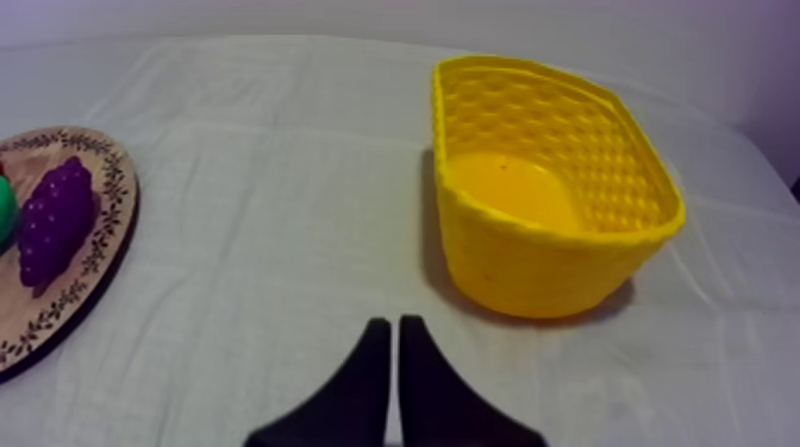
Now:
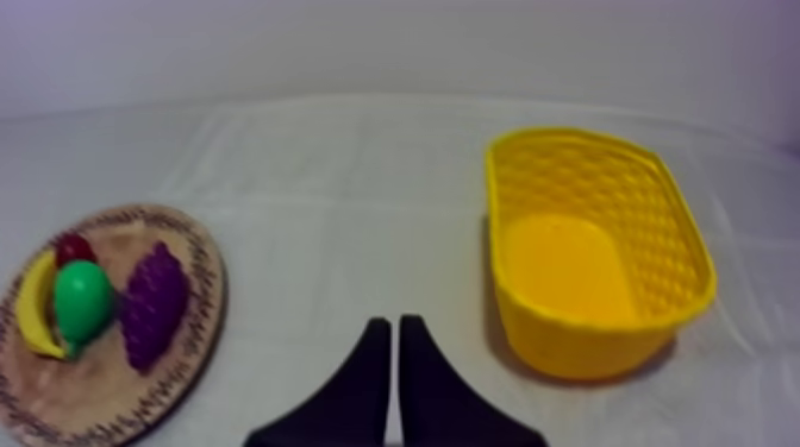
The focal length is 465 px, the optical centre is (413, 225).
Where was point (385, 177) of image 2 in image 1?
[320, 109]
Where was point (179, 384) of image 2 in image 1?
[71, 305]
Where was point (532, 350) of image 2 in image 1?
[478, 275]
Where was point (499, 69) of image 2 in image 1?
[447, 21]
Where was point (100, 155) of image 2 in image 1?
[29, 86]
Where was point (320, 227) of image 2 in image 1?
[246, 151]
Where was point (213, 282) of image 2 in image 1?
[123, 198]
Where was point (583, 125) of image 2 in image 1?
hidden
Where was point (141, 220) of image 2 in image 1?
[59, 143]
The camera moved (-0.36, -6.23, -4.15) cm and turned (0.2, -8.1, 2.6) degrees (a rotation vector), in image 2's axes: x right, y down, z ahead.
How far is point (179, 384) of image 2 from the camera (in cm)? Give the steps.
Match in image 1: (71, 305)
Lens distortion: too large to triangulate
Estimated depth ≈ 32.1 cm
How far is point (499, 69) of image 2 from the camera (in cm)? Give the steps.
Match in image 1: (447, 21)
Lens distortion: too large to triangulate
Estimated depth ≈ 63.0 cm
